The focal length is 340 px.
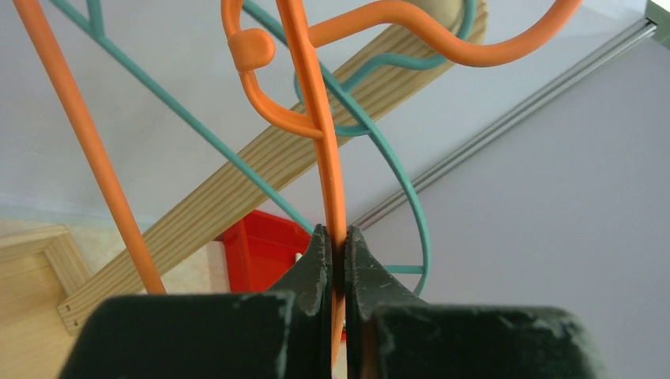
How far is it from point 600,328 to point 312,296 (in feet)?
2.727

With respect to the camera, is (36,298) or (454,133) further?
(454,133)

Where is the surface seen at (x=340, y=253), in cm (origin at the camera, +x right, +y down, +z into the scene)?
(0.0, 2.0, 10.9)

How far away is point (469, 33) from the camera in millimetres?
197

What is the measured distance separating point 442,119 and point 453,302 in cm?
44.0

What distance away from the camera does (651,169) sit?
2.217 ft

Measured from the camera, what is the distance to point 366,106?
9.69 inches

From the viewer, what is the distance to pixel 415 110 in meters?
0.692

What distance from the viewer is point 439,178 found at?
0.925 meters

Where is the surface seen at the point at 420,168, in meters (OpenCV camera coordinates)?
(0.213, -0.055, 0.907)

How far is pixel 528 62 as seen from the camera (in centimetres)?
70.7

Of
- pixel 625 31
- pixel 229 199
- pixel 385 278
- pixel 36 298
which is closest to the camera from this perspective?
pixel 385 278

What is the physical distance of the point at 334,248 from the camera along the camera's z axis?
4.68 inches

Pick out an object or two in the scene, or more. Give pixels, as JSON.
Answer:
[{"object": "teal hanger", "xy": [399, 170]}, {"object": "orange hanger", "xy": [316, 118]}]

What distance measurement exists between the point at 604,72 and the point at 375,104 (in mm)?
793

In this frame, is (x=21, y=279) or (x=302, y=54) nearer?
(x=302, y=54)

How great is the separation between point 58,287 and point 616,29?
112.4cm

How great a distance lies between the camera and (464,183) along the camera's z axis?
0.887 metres
